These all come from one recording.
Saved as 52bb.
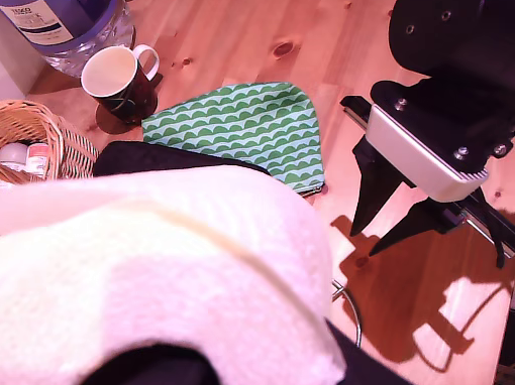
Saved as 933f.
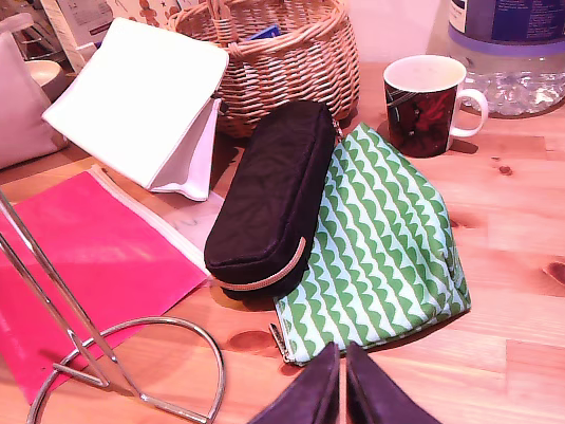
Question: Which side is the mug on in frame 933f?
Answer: right

